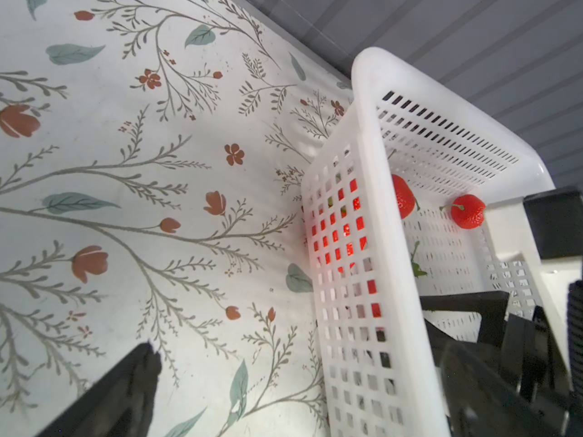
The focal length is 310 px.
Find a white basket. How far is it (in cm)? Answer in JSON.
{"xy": [459, 154], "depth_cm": 29.6}
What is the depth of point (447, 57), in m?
0.364
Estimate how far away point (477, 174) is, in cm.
34.7
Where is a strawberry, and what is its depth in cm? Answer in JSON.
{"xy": [468, 208], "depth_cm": 36.4}
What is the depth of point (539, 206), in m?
0.152
